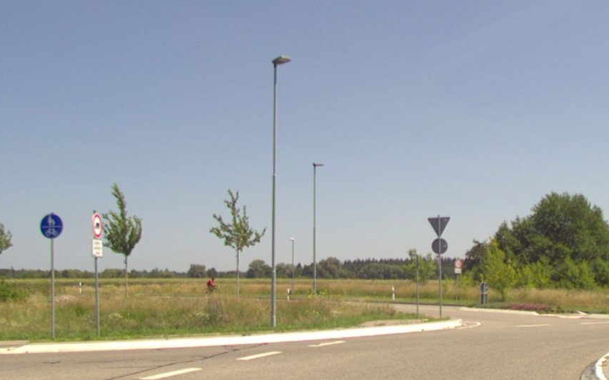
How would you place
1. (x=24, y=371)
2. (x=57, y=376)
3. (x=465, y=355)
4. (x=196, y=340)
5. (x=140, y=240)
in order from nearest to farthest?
(x=57, y=376) < (x=24, y=371) < (x=465, y=355) < (x=196, y=340) < (x=140, y=240)

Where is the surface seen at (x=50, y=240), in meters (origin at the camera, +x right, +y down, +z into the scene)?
(-6.13, 1.21, 17.33)

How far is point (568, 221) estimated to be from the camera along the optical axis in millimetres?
72926

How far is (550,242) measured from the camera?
73321 millimetres

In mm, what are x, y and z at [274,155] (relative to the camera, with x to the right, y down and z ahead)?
(-931, -1035, 22761)

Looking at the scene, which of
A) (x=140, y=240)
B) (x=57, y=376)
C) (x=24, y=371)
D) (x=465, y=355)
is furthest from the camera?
(x=140, y=240)

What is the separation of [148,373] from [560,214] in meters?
69.3

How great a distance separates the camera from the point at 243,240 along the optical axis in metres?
36.3

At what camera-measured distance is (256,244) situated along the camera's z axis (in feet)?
122

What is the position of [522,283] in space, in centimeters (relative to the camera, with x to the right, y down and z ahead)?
(2072, 865, 6618)

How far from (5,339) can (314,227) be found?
2274 cm

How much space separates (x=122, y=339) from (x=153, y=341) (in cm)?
76

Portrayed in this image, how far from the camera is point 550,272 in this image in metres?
69.3

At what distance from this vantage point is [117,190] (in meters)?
46.4

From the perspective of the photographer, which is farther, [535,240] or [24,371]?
[535,240]

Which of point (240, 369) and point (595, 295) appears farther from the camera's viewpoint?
point (595, 295)

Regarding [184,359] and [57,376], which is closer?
[57,376]

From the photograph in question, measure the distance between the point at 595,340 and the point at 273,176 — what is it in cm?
1088

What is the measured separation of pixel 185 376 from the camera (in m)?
10.8

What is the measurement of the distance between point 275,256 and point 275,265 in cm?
27

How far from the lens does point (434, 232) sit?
86.3 feet

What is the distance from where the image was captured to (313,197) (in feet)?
134

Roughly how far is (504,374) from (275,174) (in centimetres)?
1336
